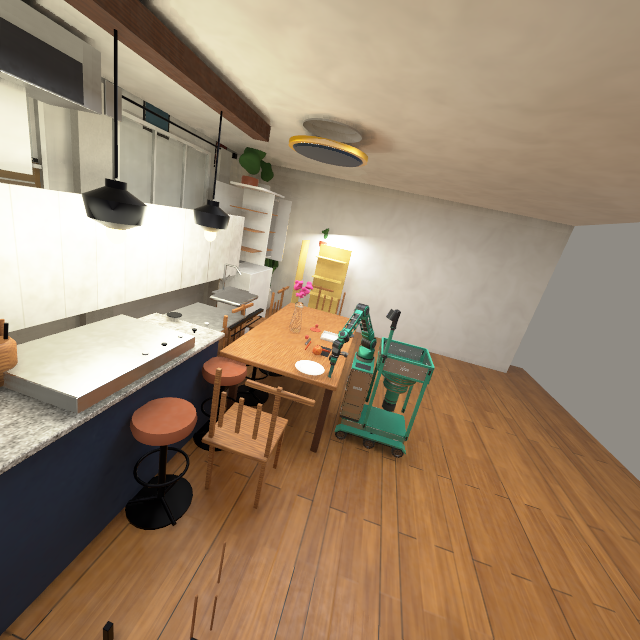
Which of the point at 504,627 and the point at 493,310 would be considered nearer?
the point at 504,627

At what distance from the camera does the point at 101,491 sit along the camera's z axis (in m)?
1.64

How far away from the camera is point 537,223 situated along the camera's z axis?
4952 millimetres

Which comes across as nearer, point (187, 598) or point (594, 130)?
point (187, 598)

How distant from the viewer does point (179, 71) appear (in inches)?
67.10

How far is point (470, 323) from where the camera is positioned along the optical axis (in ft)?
18.40

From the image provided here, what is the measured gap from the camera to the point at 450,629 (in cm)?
164.9

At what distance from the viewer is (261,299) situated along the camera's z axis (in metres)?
5.12

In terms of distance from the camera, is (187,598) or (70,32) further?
(70,32)

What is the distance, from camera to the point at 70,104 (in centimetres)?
201.6

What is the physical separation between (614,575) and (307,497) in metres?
2.33

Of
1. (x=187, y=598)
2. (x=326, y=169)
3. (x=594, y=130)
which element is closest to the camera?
(x=187, y=598)

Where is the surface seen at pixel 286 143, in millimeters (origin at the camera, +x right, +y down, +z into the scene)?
(-417, -2197, 3666)

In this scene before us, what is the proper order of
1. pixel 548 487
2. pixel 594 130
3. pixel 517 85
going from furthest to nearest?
pixel 548 487
pixel 594 130
pixel 517 85

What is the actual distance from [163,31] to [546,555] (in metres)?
4.17

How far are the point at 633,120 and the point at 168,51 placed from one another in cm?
245.6

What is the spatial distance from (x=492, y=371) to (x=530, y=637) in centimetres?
453.9

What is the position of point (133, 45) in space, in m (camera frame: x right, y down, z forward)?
(-0.954, -1.404, 1.506)

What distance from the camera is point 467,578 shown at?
1929 millimetres

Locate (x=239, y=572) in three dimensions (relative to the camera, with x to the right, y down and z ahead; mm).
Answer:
(-462, 1449, 1691)

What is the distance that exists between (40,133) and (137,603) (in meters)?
3.30

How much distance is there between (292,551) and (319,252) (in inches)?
180.52

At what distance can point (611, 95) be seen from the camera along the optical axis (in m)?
1.35
